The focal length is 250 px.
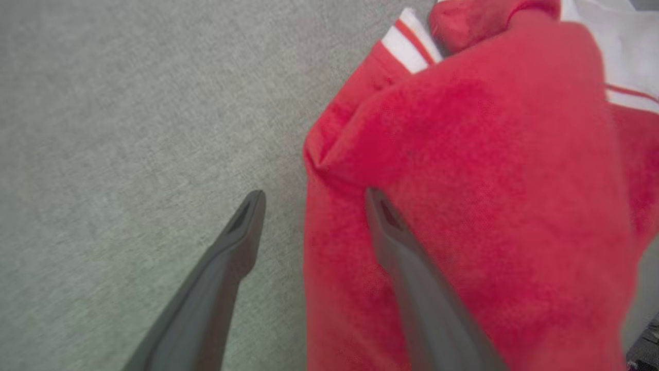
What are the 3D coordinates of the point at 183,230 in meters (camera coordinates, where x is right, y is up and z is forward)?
(-0.064, -0.024, 0.111)

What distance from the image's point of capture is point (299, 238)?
114mm

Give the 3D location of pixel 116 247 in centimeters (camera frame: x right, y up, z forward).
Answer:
(-9.3, -3.1, 10.8)

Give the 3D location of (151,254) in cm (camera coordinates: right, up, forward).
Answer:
(-7.7, -3.4, 10.8)

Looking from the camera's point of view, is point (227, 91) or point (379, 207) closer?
point (379, 207)

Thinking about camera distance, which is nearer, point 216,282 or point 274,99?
point 216,282

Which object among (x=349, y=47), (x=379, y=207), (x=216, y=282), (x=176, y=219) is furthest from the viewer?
(x=349, y=47)

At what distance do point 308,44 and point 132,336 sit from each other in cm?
16.0

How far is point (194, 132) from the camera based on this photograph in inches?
4.74

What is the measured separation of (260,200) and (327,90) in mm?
67

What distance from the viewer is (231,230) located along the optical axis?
0.272 feet

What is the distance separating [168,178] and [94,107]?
56 mm

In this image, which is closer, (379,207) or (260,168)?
(379,207)

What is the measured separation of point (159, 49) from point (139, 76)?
0.018m

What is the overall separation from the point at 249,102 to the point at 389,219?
8.8cm

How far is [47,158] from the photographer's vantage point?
11.5 cm

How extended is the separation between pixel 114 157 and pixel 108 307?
0.219ft

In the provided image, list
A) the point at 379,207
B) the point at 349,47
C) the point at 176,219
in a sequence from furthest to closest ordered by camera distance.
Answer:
the point at 349,47 > the point at 176,219 > the point at 379,207

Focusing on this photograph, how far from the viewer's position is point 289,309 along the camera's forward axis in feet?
0.359

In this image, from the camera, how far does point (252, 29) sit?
13.5cm

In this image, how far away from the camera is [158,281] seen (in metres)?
0.106

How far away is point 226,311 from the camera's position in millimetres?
67

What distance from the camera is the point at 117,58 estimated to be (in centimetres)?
12.8
